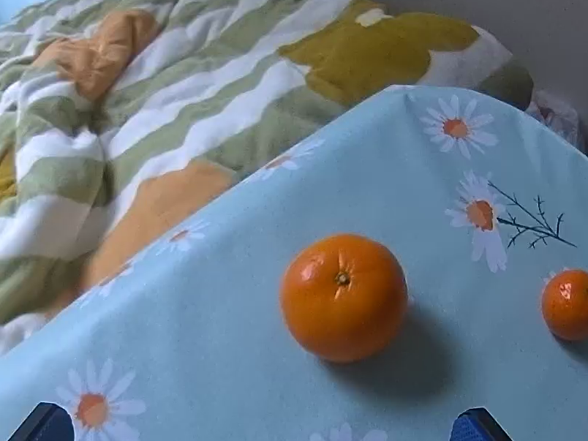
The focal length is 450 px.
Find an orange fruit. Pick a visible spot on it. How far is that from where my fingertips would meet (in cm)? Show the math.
Where the fingertips would meet: pixel (263, 398), depth ≈ 13.1 cm
Orange fruit: pixel (341, 292), depth ≈ 18.5 cm
Ahead = object depth − fingertip depth = 18.5 − 13.1 = 5.4 cm
Right of the fingertips ≈ 3.2 cm
Down from the fingertips ≈ -3.0 cm
Distance = √(ahead² + right² + down²) = √(5.4² + 3.2² + (-3.0)²) = 7.0 cm
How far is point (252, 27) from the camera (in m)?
0.64
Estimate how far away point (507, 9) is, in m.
0.57
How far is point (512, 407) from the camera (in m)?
0.19
